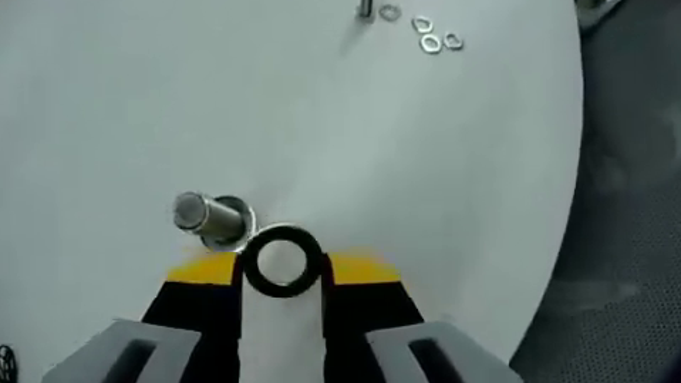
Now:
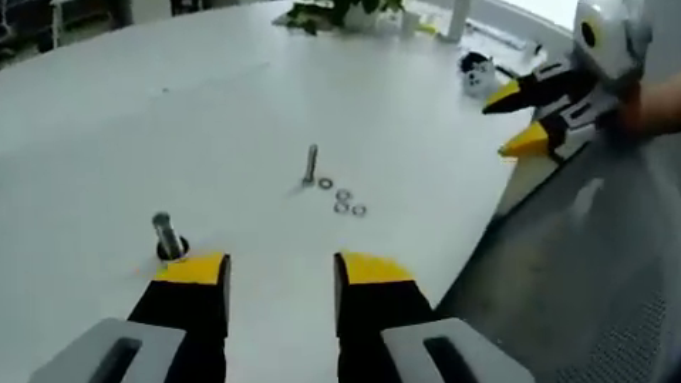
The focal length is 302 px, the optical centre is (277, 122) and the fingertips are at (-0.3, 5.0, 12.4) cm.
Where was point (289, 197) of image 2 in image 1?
[349, 45]
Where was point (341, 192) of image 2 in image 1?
[417, 22]
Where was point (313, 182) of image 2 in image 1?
[372, 16]
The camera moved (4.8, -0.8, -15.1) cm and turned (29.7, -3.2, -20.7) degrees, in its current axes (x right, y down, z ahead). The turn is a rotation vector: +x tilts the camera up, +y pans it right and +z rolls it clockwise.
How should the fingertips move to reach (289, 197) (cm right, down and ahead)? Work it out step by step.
Same point in image 1: (349, 45)
Lens distortion: small
Without the rotation = (349, 45) rotated by (-29.7, 3.2, 20.7) degrees = (364, 237)
Disparity in x = 364 − 289 = 75 px
Pixels from centre = 364 − 277 = 87 px
Depth = (focal length × move right − pixels from centre × move ahead) ÷ disparity = (302 × 4.8 − 87 × (-15.1)) ÷ 75 = (1449.6 − (-1313.7)) ÷ 75 = 2763.3 ÷ 75 = 36.8 cm
Right of the camera ≈ 1.5 cm
Down from the camera ≈ 9.3 cm
From the fingertips = (right, down, depth) − fingertips = (1.5, 9.3, 36.8) − (-0.3, 5.0, 12.4) = (1.8, 4.3, 24.4) cm
Between the fingers? no
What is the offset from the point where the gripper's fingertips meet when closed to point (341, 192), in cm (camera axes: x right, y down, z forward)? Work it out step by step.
Same point in image 1: (417, 22)
Lens distortion: too large to triangulate
Estimated depth ≈ 37.4 cm
Right of the camera ≈ 8.3 cm
Down from the camera ≈ 9.1 cm
From the fingertips = (right, down, depth) − fingertips = (8.3, 9.1, 37.4) − (-0.3, 5.0, 12.4) = (8.6, 4.1, 25.0) cm
Between the fingers? no
